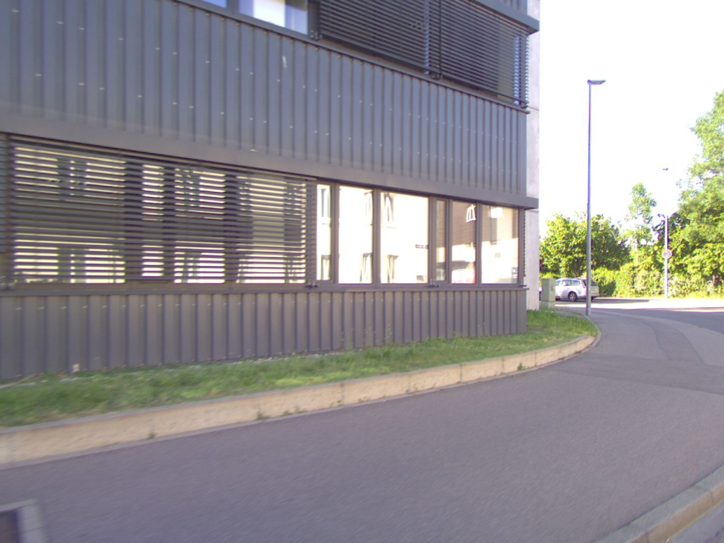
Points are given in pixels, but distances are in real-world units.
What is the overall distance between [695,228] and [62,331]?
37311 millimetres

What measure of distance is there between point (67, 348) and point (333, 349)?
3523mm

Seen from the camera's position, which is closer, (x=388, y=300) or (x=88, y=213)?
(x=88, y=213)

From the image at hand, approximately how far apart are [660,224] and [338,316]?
35978 millimetres

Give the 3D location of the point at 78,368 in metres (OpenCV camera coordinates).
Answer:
(-3.22, 1.06, 5.97)

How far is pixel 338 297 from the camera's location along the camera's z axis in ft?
26.5

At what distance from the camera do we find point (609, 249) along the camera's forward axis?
4183 cm

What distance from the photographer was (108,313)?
6.10 m

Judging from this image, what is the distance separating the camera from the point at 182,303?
6665 mm

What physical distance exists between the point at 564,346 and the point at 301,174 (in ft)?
17.7

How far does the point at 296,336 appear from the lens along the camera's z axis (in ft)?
25.0

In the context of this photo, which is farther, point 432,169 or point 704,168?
point 704,168

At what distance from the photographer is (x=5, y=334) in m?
5.54

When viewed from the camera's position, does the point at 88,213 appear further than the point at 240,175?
No

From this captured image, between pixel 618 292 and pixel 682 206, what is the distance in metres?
7.14

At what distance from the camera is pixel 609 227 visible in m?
40.5

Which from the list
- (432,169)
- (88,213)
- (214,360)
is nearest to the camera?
(88,213)

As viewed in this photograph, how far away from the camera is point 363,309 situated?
330 inches

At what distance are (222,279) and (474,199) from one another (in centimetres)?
510

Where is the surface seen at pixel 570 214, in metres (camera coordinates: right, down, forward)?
(16.40, -4.31, 41.23)

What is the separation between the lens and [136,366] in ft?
20.7

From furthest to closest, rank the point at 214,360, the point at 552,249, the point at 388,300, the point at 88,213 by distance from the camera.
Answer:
the point at 552,249
the point at 388,300
the point at 214,360
the point at 88,213

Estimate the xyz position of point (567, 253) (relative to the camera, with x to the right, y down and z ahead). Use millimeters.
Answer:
(16035, -1368, 41011)
